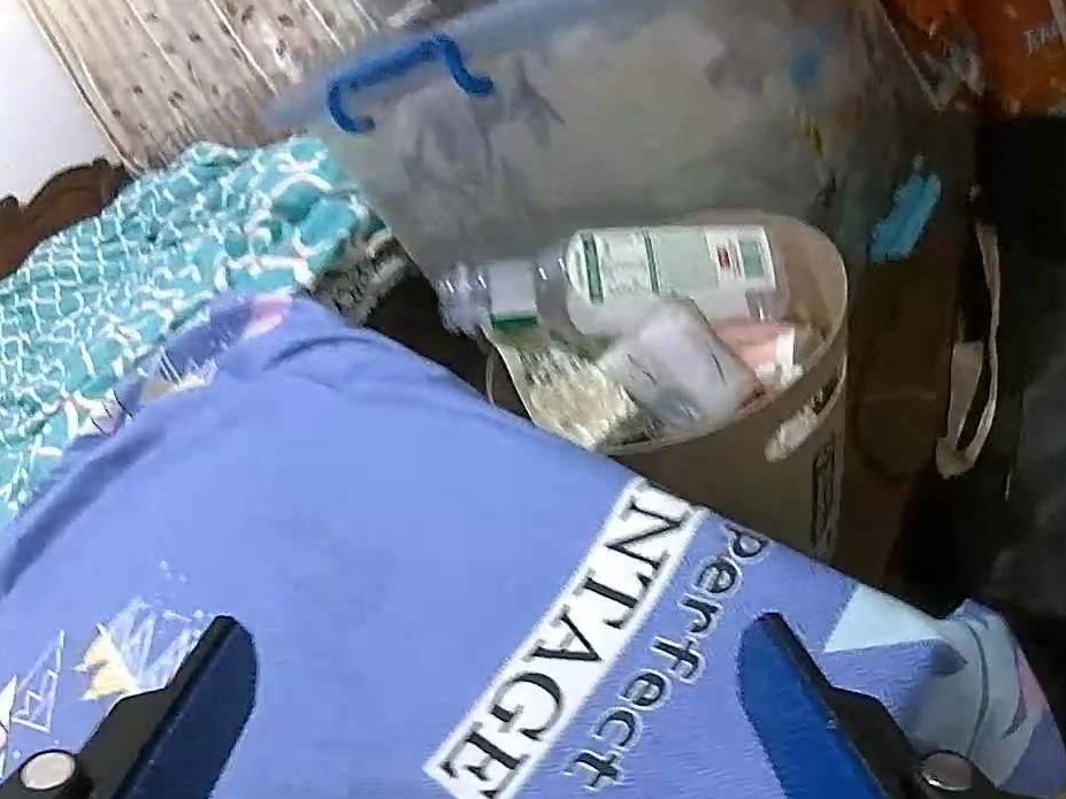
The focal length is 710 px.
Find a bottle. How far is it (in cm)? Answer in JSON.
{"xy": [595, 289], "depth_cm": 38.6}
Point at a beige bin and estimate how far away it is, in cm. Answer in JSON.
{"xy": [748, 470], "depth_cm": 33.6}
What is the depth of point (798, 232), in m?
0.386
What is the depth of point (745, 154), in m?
0.426
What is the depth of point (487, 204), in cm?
56.0
